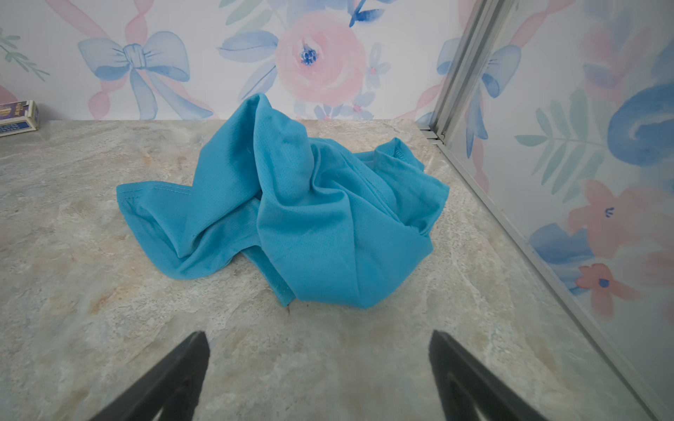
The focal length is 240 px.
**Question:** Are the camera and the cloth at column 310, row 211 less than 34 centimetres apart? Yes or no?
**Answer:** Yes.

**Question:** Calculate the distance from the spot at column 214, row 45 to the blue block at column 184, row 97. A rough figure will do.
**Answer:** No blue block in this image.

**Question:** How far is the spot at column 227, row 31 from me, looking through this camera? A rough figure will do.
**Answer:** 34 centimetres.

